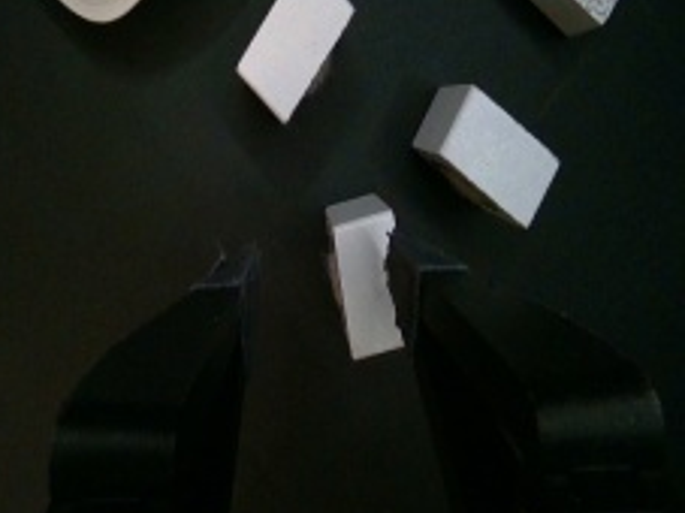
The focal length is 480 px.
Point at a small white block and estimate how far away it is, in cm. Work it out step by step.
Pixel: (300, 31)
Opposite edges: (267, 21), (326, 57)
Apparent span = √((326 − 267)² + (57 − 21)²) = 69 px
Actual span ≈ 2.4 cm
Depth = focal length × actual span ÷ apparent span = 480 × 2.4 ÷ 69 = 16.7 cm
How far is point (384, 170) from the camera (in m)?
0.216
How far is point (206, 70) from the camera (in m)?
0.213
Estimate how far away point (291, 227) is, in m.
0.218
